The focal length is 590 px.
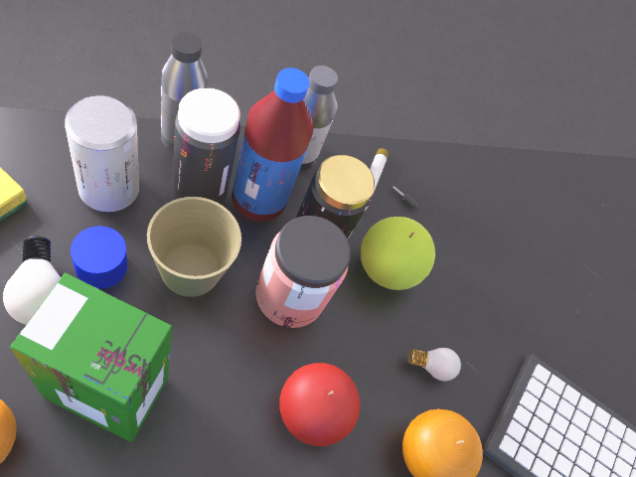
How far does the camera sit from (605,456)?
2.065 feet

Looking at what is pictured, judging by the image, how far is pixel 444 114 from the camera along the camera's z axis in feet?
5.68

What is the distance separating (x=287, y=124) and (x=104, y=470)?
14.08 inches

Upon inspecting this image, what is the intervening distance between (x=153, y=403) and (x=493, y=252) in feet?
1.46

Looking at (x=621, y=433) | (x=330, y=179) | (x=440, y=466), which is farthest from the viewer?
(x=621, y=433)

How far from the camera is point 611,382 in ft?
2.28

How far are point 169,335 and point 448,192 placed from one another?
1.478ft

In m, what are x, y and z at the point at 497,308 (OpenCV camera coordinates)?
(0.212, 0.083, 0.705)

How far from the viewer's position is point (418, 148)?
0.80m

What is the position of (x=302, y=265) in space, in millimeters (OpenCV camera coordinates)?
(-14, 25, 535)

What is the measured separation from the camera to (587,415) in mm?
651

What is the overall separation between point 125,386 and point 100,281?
19.9 cm

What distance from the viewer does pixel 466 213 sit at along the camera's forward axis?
0.76 m

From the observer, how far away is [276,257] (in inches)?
21.37

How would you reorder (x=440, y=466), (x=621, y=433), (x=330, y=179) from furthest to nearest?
(x=621, y=433) > (x=330, y=179) > (x=440, y=466)

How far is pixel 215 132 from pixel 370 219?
0.25 meters

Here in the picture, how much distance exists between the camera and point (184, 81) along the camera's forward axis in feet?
1.98

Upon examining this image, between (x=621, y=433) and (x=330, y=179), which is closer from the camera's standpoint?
(x=330, y=179)

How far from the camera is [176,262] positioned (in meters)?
0.63

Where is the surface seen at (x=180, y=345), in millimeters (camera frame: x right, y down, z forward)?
(-140, 109, 591)

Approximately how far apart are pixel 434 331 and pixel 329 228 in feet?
0.65
